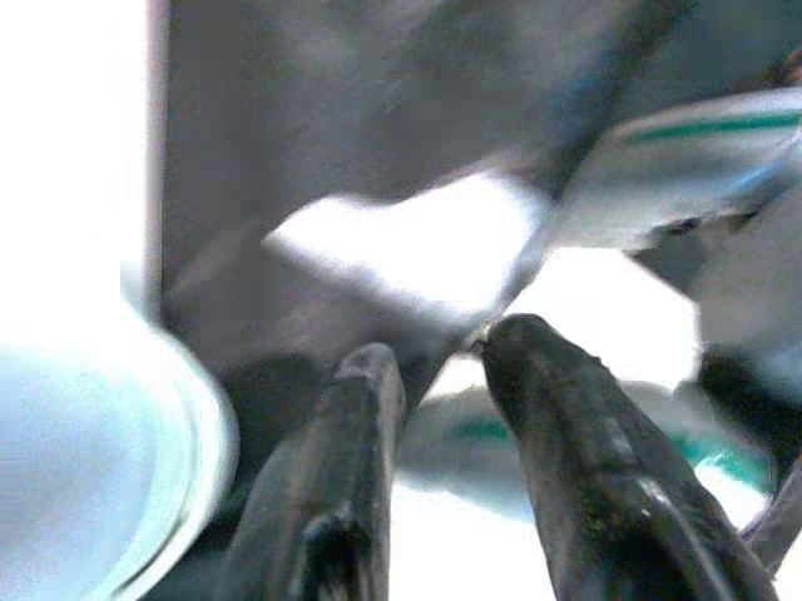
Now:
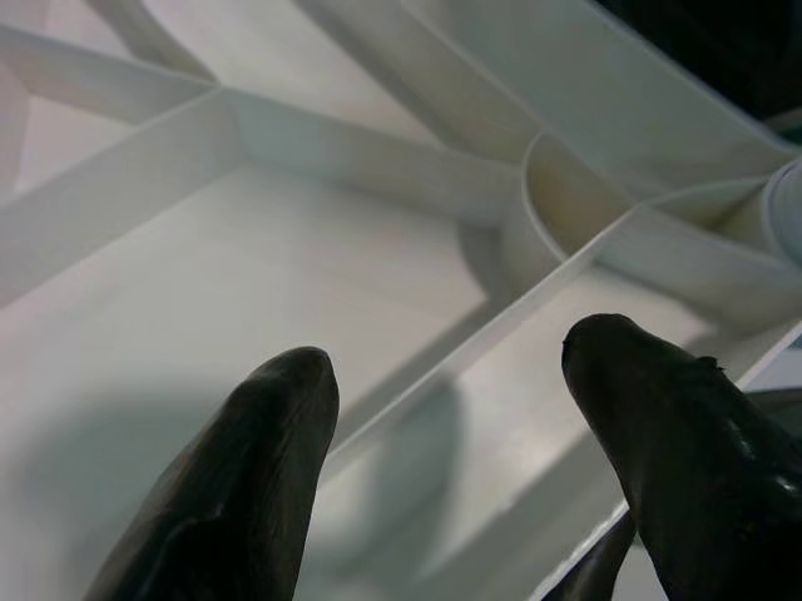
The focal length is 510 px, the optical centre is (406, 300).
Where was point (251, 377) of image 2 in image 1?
on the gripper
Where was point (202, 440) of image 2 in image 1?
on the gripper
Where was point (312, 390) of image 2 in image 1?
on the gripper
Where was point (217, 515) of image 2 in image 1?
on the gripper
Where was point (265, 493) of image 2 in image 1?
on the gripper
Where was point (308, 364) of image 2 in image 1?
on the gripper
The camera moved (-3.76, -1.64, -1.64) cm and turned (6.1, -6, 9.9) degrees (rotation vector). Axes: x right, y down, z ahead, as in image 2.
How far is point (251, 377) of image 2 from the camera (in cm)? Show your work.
Same point in image 1: it moves with the camera, so can't triangulate
Depth ≈ 8.4 cm
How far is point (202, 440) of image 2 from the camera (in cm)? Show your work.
Same point in image 1: it moves with the camera, so can't triangulate
Depth ≈ 6.7 cm
